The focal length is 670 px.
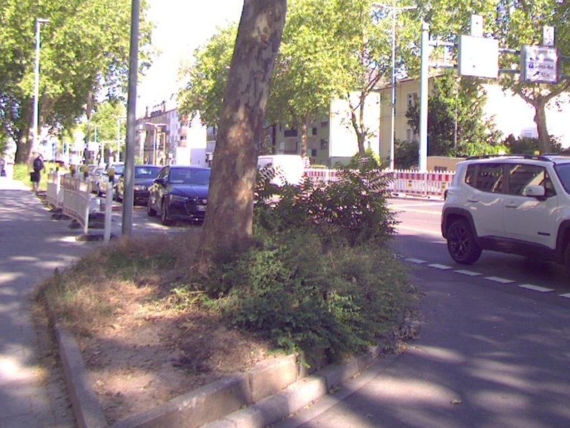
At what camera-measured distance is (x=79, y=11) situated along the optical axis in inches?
1756

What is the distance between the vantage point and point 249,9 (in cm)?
583

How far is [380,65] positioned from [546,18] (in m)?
23.2

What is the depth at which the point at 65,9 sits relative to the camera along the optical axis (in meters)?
45.8

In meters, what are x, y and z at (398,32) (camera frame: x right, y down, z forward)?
(9.25, -14.13, 53.18)

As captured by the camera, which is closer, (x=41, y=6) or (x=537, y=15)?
(x=537, y=15)

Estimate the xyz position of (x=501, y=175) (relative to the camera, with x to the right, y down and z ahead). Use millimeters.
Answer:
(3292, -566, 10089)

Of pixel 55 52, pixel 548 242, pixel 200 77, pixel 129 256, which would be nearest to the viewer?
pixel 129 256

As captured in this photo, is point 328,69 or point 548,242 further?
point 328,69

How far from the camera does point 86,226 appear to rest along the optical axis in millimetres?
14662

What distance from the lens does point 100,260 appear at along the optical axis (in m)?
7.69

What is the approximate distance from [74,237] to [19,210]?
6.38 m

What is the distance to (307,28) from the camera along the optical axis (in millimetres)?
51305

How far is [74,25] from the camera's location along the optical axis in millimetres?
45524

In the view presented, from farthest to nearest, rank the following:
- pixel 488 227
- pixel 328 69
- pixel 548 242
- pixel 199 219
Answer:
1. pixel 328 69
2. pixel 199 219
3. pixel 488 227
4. pixel 548 242

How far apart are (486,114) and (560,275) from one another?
55.0 metres

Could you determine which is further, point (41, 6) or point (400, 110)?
point (400, 110)

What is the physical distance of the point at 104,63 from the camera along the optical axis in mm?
50280

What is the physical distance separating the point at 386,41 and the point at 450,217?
45.2 metres

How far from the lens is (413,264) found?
10606mm

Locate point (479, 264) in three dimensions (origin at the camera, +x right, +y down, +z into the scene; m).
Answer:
(3.02, 0.75, 10.43)

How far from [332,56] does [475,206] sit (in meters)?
44.3

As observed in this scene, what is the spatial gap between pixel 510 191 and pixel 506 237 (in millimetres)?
663
